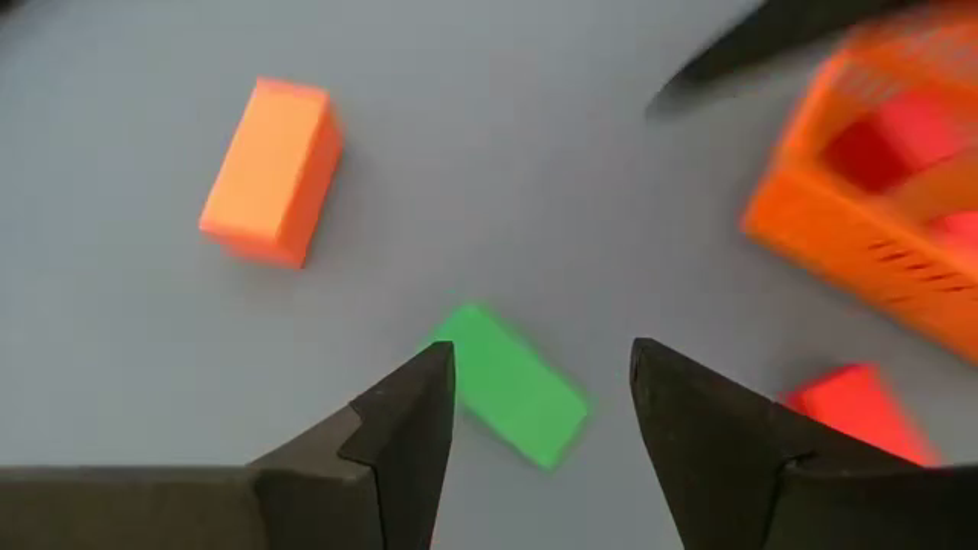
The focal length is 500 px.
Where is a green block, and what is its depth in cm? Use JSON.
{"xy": [509, 387], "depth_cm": 16.8}
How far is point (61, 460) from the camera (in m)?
0.16
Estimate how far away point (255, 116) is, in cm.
17.0
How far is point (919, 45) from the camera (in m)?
0.18
